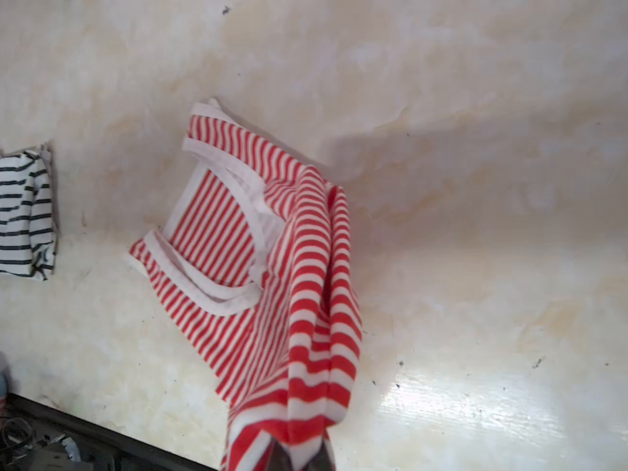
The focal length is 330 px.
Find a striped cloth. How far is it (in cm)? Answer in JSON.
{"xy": [14, 234], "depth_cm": 44.0}
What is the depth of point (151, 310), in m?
0.36
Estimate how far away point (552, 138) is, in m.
0.19
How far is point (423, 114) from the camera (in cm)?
22.1
